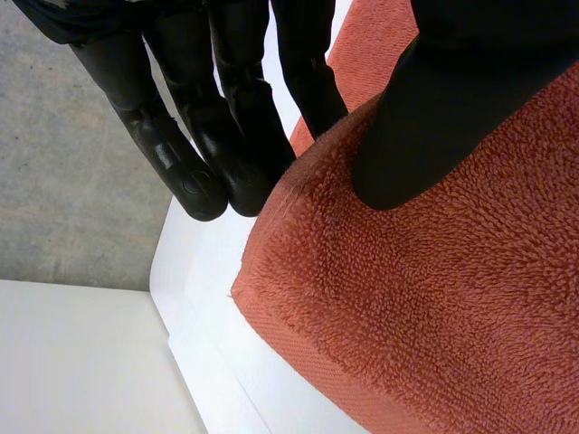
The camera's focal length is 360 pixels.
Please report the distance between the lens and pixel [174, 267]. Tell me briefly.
From the viewpoint of this photo, pixel [174, 267] is 21.5 inches away.
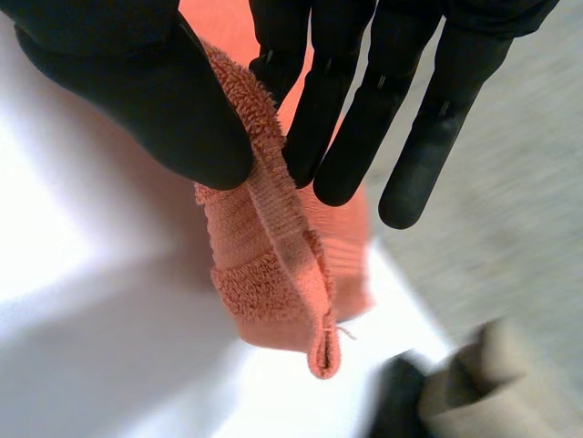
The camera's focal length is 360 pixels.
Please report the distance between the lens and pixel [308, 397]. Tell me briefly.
From the viewpoint of this photo, pixel [308, 397] is 10.3 inches away.
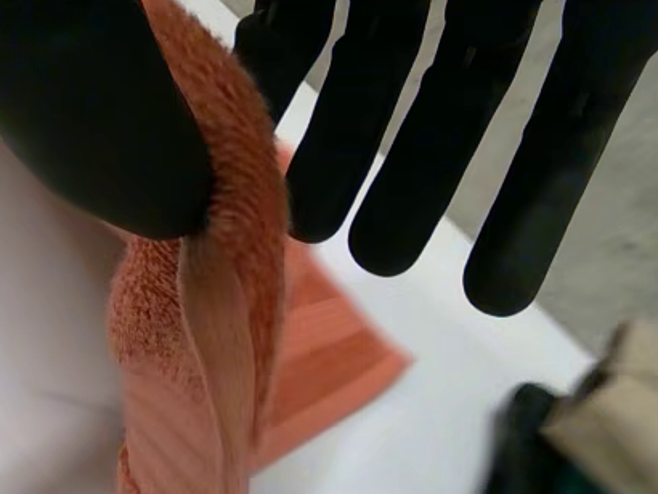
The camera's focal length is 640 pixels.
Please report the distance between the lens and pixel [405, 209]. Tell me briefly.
From the viewpoint of this photo, pixel [405, 209] is 5.2 inches away.
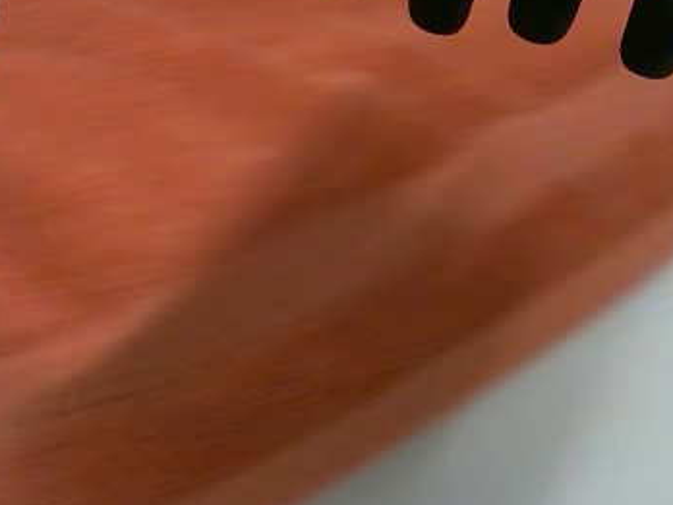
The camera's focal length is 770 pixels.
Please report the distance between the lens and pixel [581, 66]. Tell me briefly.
From the viewpoint of this photo, pixel [581, 66] is 12.6 inches away.
